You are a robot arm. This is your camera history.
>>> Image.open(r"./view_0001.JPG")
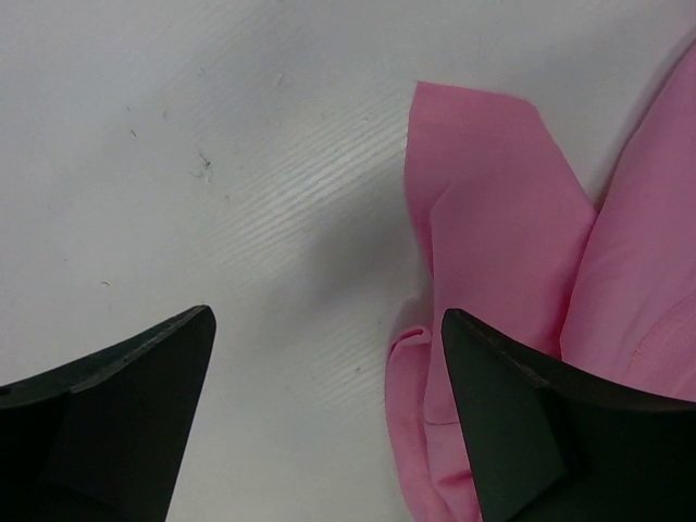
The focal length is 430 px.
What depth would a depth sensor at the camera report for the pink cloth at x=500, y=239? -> Roughly 0.223m
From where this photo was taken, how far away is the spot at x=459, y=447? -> Roughly 0.233m
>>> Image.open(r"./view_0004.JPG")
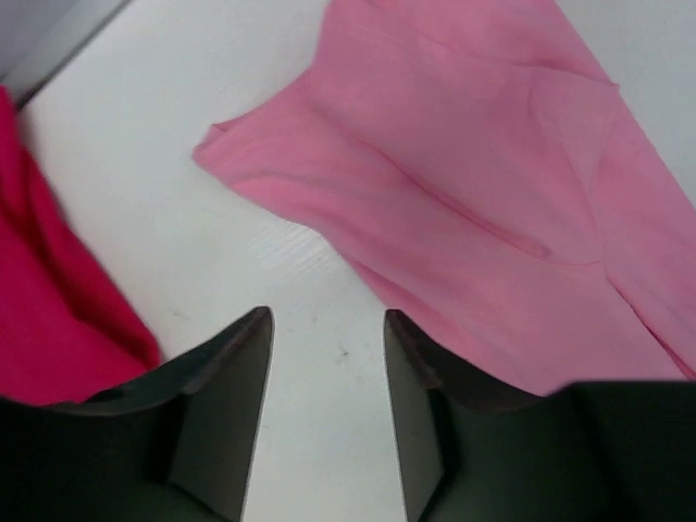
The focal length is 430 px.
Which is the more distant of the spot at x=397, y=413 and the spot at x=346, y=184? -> The spot at x=346, y=184
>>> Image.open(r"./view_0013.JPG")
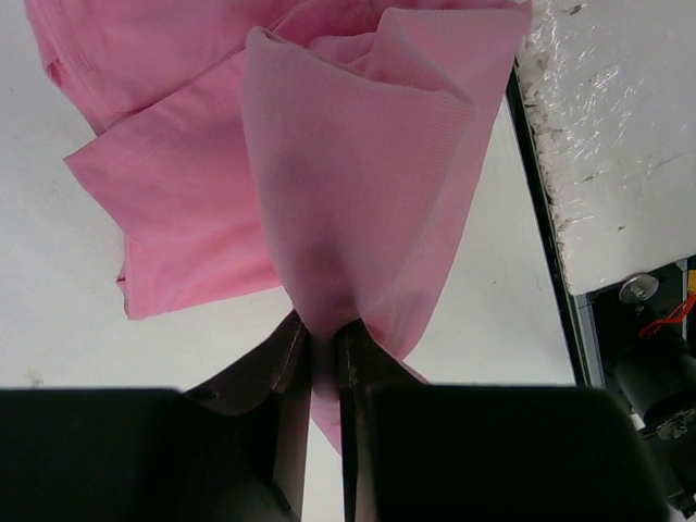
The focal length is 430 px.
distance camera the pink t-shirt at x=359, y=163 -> Roughly 0.113m
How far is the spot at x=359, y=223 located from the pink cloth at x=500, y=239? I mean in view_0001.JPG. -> Roughly 0.075m
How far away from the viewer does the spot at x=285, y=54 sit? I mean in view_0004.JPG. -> Roughly 0.273m
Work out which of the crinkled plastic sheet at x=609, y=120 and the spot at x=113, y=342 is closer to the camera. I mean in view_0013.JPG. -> The crinkled plastic sheet at x=609, y=120
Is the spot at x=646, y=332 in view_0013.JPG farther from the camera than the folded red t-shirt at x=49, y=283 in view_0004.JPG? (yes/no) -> Yes
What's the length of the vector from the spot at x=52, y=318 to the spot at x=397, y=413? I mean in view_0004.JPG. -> Roughly 0.287m
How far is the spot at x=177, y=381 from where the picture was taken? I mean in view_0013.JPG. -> Roughly 0.381m
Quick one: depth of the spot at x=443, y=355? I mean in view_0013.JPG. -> Roughly 0.379m
